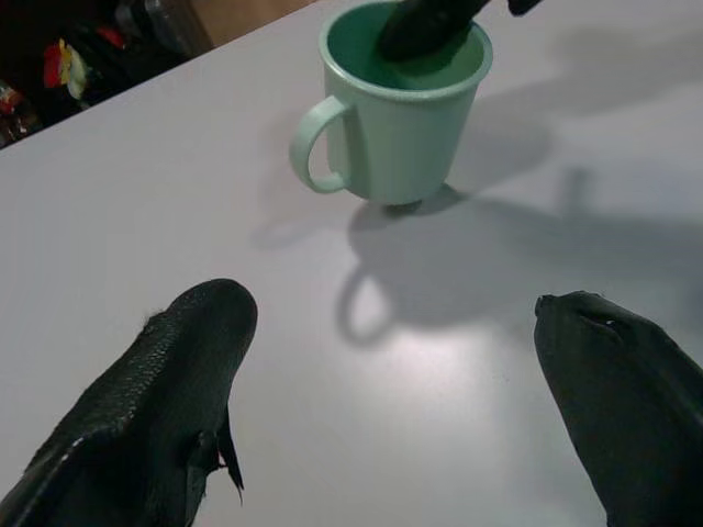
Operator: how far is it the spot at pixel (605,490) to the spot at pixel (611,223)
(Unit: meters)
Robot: Straight line: 0.20 meters.
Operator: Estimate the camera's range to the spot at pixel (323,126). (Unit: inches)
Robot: It's about 8 inches away.
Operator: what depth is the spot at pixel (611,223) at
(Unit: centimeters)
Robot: The camera is 25 centimeters from the spot at pixel (611,223).
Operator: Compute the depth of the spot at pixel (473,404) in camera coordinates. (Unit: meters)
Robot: The depth is 0.21 meters.
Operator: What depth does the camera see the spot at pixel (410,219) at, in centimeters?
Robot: I'd say 27 centimeters.
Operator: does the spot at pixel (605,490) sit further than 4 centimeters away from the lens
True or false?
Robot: True.
